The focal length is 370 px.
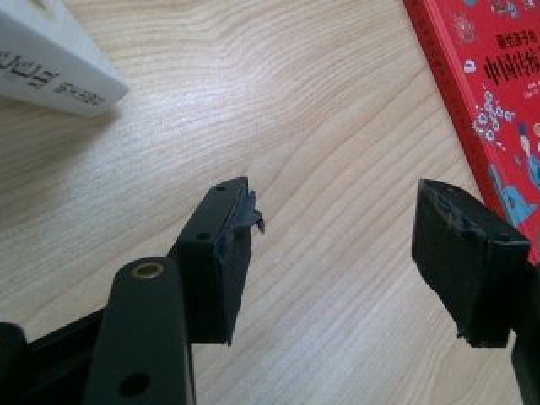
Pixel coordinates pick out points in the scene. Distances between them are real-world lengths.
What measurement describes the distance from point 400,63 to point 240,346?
0.524 feet

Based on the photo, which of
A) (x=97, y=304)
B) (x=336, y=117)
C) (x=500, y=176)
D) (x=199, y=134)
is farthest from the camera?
(x=500, y=176)

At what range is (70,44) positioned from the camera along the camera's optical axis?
79mm

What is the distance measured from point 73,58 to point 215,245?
4.9 centimetres

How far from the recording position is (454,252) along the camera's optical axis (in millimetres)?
78

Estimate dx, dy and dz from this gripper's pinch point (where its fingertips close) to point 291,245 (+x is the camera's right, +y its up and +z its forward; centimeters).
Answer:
(-1.0, -1.4, 2.9)

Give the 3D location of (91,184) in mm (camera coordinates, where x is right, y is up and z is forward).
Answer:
(-53, 5, 114)

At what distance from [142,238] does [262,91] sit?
0.240ft

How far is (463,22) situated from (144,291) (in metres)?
0.23

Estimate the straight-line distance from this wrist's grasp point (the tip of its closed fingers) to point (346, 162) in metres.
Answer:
0.06

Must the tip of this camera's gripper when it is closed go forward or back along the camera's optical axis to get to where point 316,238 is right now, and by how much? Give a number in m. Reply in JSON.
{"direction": "forward", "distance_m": 0.034}

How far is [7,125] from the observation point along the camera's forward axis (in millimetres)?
107

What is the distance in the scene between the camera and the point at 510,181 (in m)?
0.20

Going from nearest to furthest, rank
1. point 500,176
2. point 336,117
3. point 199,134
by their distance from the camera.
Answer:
point 199,134 < point 336,117 < point 500,176

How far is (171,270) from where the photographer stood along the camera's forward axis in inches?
2.84

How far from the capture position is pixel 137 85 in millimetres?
126

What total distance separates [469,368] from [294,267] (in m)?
0.11

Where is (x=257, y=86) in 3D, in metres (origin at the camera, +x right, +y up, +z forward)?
(-0.005, 0.046, 0.147)

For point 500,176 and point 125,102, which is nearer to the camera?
point 125,102

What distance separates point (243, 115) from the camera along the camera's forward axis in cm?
14.1

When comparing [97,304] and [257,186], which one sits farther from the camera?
[257,186]

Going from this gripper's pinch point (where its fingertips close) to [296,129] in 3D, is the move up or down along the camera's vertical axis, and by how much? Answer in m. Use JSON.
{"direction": "up", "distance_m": 0.032}

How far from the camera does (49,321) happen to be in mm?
103

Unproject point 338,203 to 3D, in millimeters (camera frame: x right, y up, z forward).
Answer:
(29, 0, 153)

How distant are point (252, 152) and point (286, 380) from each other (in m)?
0.08

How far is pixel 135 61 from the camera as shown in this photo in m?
0.13

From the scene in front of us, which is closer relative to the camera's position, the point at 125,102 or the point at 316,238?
the point at 125,102
